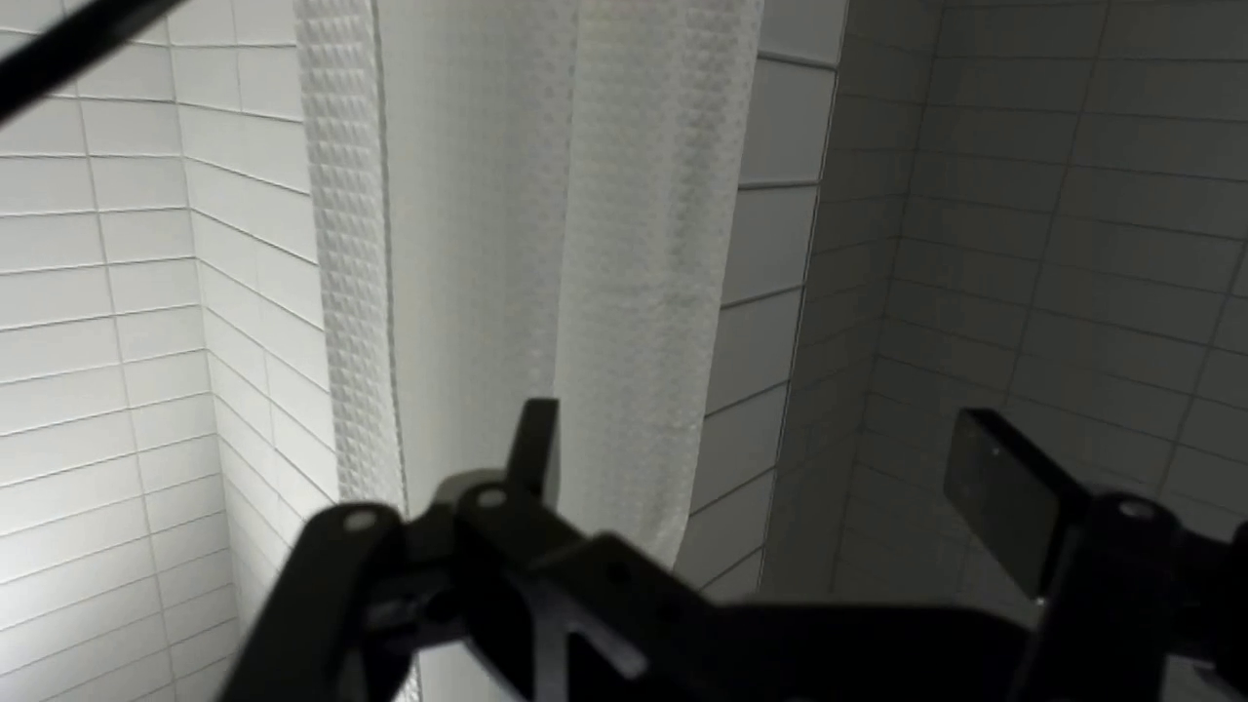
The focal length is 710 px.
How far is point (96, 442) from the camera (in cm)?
106.6
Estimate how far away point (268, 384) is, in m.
0.98
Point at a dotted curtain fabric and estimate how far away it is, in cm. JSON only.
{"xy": [526, 162], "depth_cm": 29.4}
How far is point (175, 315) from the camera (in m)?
1.10
